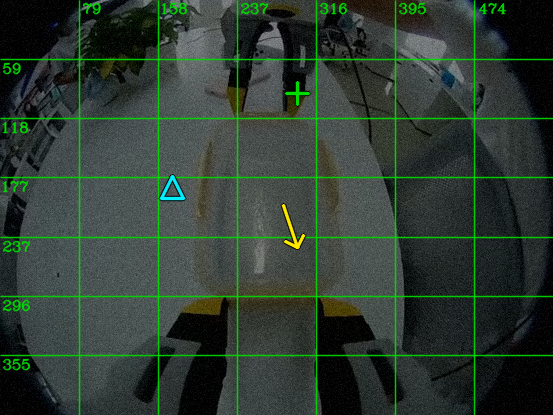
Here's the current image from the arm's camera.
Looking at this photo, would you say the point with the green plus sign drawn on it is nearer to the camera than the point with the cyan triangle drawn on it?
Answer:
Yes
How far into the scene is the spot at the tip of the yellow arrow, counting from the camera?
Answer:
196 millimetres
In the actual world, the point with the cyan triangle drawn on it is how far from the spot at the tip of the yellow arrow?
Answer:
180 millimetres
